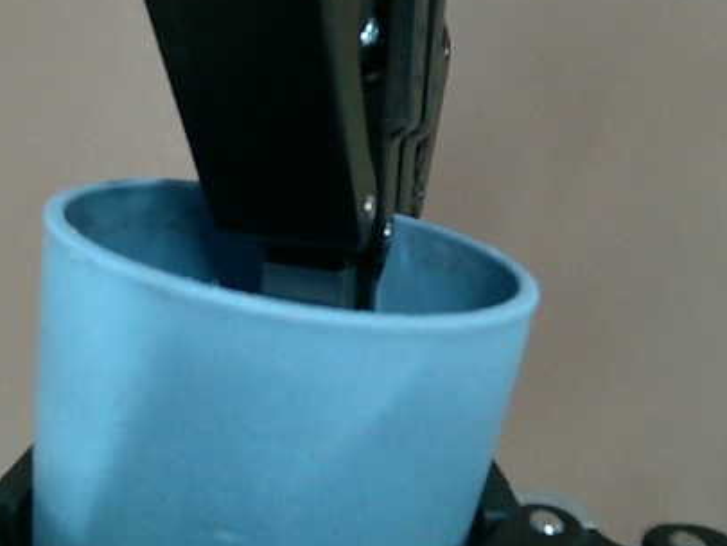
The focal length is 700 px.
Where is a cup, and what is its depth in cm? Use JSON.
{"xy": [254, 455], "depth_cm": 8.6}
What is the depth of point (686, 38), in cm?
60.7
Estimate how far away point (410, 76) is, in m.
0.133
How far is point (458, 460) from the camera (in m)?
0.098
